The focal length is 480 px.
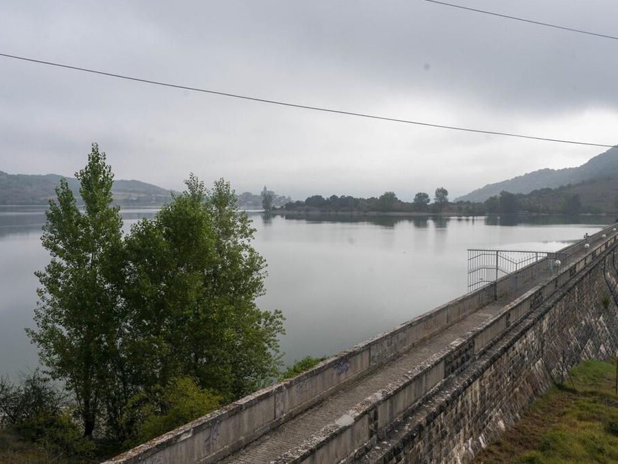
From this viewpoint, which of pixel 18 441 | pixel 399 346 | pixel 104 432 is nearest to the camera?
pixel 399 346

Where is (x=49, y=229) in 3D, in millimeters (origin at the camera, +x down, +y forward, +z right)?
(-61, 15119, -8031)

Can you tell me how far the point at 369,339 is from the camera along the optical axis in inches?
412

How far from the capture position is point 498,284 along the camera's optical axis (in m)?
17.5

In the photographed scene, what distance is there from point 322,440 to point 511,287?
14.6 meters

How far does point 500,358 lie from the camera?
9.85 metres

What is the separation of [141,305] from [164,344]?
1453mm

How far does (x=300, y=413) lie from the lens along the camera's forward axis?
27.0ft

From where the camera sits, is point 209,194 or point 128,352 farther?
point 209,194

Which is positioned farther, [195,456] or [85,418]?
[85,418]

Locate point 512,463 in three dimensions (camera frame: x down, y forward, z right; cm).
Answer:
(390, 804, 343)

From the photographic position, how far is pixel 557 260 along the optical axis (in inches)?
812

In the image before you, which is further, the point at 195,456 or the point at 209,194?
the point at 209,194

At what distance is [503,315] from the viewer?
36.6 ft

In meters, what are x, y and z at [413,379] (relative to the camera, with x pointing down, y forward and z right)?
(2.22, 7.23, 1.57)

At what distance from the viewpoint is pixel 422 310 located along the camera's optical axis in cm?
3107

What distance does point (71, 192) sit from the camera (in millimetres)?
14967

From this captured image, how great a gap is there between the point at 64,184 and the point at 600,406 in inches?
639

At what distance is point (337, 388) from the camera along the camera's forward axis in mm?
9137

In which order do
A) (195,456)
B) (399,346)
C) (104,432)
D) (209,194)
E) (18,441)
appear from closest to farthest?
(195,456) < (399,346) < (18,441) < (104,432) < (209,194)

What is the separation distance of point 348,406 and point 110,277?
894 cm

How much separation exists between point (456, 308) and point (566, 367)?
12.9ft

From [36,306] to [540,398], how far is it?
3086 cm
